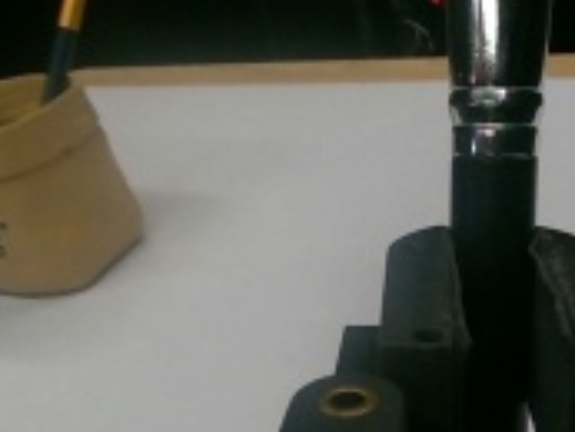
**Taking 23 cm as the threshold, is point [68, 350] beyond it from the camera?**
yes

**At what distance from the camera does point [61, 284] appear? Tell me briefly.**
Point [61, 284] sits about 33.0 cm away.

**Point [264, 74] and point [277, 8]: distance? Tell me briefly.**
Straight line: 102.0 cm.

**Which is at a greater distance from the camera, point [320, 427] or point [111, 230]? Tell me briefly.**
Point [111, 230] is farther.

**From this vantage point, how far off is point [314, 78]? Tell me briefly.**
Roughly 57.3 cm from the viewpoint.

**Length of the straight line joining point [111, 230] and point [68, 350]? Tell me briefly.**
I'd say 6.2 cm.

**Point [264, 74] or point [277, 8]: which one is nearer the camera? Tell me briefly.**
Closer: point [264, 74]

